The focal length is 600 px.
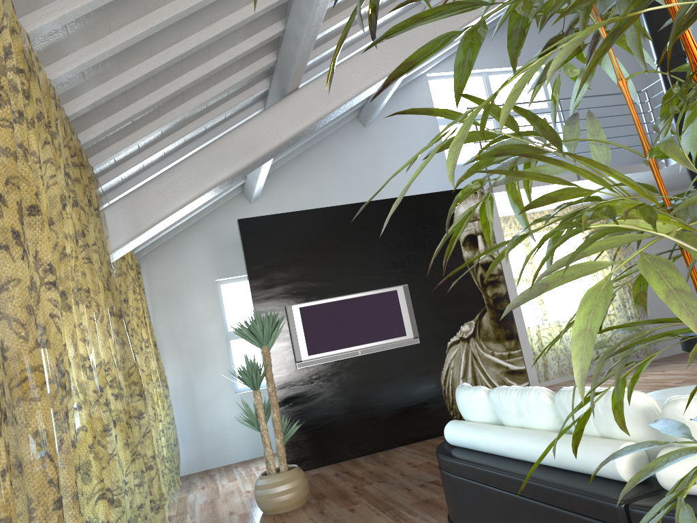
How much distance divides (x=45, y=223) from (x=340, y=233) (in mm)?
5787

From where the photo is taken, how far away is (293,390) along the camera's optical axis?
603cm

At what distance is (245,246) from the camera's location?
6.19 meters

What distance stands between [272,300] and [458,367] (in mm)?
2124

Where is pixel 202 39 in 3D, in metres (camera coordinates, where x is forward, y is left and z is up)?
(3.62, 0.88, 1.33)

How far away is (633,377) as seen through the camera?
887 millimetres

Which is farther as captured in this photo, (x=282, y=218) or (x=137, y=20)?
(x=282, y=218)

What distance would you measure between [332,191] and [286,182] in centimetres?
64

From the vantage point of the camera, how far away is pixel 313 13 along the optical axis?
150 inches

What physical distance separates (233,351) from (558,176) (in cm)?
457

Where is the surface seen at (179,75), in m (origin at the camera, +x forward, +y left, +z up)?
(3.96, 1.11, 1.22)

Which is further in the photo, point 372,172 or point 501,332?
point 372,172

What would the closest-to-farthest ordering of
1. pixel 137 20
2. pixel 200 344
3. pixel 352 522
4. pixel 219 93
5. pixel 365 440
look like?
pixel 137 20, pixel 352 522, pixel 219 93, pixel 365 440, pixel 200 344

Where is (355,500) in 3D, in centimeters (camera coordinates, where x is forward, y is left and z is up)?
(442, -5, -175)

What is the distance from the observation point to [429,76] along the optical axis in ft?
30.0

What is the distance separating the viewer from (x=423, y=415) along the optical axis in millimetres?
6316

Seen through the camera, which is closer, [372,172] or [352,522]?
[352,522]

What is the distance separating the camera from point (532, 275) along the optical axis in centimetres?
1367

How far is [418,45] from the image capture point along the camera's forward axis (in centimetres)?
526

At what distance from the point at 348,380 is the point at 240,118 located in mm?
2787

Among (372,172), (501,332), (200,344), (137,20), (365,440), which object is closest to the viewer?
(137,20)

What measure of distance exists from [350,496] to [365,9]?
3.88m

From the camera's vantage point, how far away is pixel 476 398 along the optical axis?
2.84 metres
